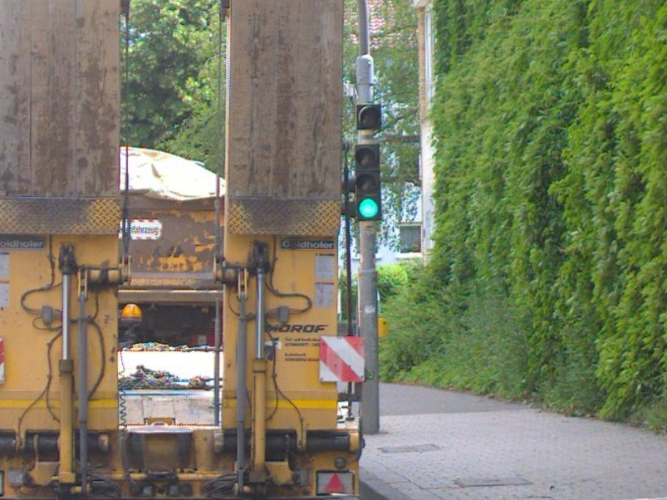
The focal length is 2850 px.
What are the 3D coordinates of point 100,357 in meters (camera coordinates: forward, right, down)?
(17.37, -1.42, 0.65)

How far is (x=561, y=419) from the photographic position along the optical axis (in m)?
31.4

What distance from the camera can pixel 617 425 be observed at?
29.5 m

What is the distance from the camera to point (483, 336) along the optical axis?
135 ft

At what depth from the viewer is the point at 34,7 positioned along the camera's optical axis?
56.5ft

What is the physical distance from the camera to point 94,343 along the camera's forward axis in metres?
17.3

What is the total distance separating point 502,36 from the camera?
43894mm

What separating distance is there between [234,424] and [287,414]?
720 mm

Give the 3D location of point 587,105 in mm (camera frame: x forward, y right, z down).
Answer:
(33582, 2980, -1694)

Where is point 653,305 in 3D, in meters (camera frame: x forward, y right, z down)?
(28.82, 3.23, 0.56)

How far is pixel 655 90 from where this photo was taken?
28522mm

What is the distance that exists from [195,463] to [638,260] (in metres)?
12.6

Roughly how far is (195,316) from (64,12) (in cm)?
1210

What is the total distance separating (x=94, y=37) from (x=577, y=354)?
1729cm

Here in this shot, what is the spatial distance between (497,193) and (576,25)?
7751mm

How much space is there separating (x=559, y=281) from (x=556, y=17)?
4.83 m

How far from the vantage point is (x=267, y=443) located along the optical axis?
17456mm

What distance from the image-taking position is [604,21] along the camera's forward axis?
3320cm
